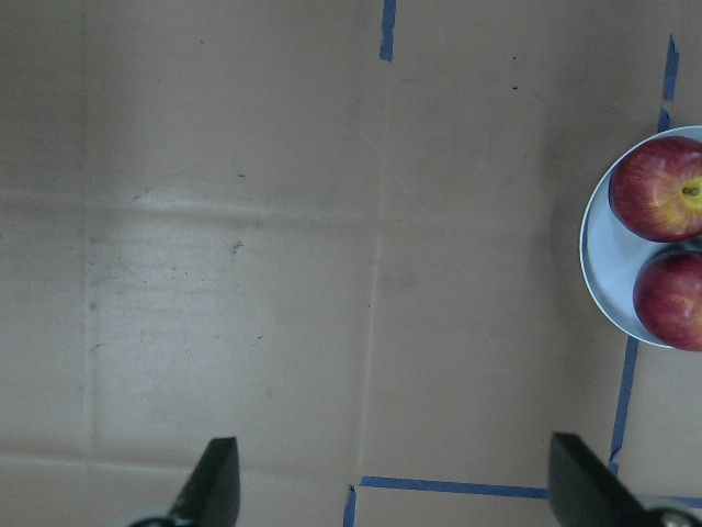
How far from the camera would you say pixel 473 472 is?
0.47 metres

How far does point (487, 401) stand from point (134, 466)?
32.7 centimetres

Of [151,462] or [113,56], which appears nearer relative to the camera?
[113,56]

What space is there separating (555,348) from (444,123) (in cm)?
21.8

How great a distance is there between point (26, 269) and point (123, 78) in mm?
185

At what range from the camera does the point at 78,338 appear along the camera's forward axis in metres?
0.45

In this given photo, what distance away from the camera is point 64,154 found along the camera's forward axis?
0.43 m

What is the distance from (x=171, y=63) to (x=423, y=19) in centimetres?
20.9

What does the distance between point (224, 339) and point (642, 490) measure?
40.4cm

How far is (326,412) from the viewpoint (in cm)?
45.8

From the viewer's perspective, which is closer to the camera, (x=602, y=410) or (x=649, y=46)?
(x=649, y=46)

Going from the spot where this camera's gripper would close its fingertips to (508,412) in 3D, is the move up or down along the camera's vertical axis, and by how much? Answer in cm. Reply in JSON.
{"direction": "down", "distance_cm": 7.4}

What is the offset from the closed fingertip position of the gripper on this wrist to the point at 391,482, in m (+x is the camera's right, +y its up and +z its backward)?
(0.023, -0.141, -0.306)

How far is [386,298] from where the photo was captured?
44.3 centimetres

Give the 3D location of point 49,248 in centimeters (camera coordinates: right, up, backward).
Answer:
(-26.2, 1.4, -44.0)

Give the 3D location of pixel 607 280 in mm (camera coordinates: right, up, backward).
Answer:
(216, -13, -432)

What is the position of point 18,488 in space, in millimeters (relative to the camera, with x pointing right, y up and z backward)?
(-310, -206, -469)

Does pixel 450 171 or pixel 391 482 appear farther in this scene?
pixel 391 482

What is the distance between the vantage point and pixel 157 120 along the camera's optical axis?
0.42 meters

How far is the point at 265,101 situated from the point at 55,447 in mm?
364

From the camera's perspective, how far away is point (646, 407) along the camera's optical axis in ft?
1.49

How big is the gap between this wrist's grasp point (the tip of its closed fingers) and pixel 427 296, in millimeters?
289

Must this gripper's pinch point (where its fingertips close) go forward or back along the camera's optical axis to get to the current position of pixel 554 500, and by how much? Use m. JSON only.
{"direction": "back", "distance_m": 0.018}

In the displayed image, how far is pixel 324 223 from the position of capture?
1.427 feet

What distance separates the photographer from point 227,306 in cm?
44.5
